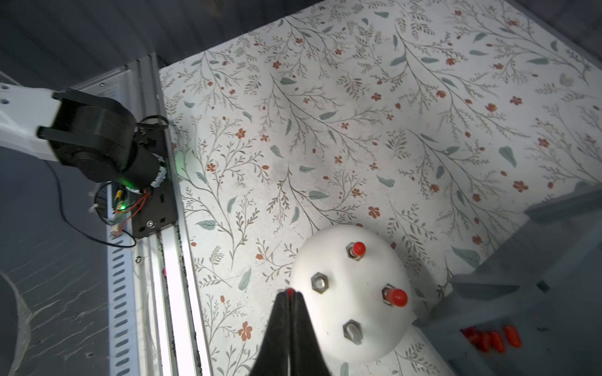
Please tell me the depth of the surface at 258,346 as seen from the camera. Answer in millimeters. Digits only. 264
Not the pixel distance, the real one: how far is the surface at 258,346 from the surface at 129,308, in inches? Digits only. 7.6
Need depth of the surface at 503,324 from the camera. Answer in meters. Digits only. 0.240
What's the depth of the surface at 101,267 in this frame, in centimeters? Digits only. 32.7
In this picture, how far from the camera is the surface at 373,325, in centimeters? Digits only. 16.4
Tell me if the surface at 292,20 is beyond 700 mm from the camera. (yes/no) No
